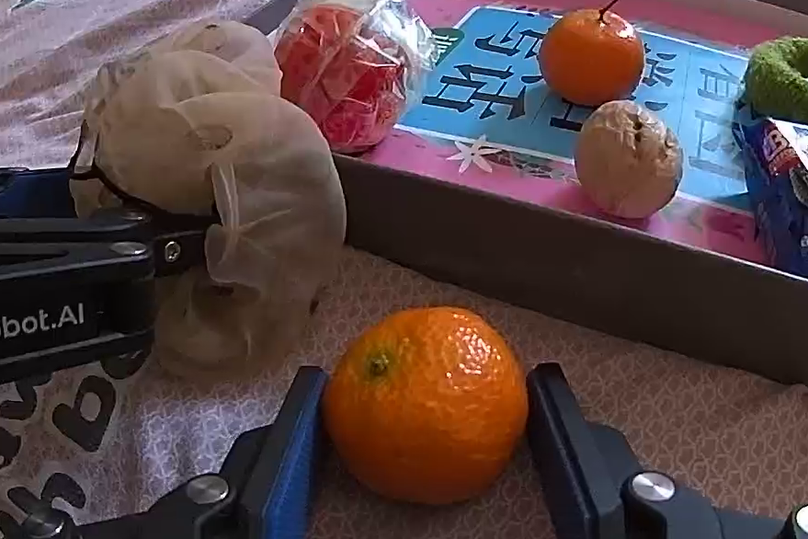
In the camera view, does sliding the tan fruit at (x=627, y=160) away from the pouch mean moving it left or right?

right

If a vertical line is drawn on the image halfway between the tan fruit at (x=627, y=160) and the pouch, is the tan fruit at (x=627, y=160) to its left or right?

right

